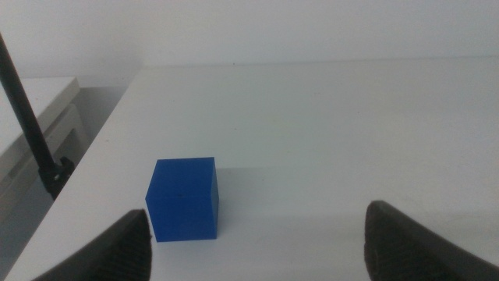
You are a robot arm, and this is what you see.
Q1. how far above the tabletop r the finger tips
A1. 14.2 cm

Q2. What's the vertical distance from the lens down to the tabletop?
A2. 23.4 cm

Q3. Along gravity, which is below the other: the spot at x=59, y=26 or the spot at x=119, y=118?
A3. the spot at x=119, y=118

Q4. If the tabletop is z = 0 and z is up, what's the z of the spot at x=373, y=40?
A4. 3.3 cm

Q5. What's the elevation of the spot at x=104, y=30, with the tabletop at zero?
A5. 7.0 cm

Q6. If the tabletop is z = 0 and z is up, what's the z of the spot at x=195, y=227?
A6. 1.7 cm

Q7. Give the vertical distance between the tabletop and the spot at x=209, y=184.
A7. 5.3 cm

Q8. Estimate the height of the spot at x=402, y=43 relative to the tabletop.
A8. 2.3 cm

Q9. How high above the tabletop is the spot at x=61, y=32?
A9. 7.1 cm

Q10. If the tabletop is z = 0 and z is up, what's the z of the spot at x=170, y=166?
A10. 5.3 cm

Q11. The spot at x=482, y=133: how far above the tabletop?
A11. 0.0 cm

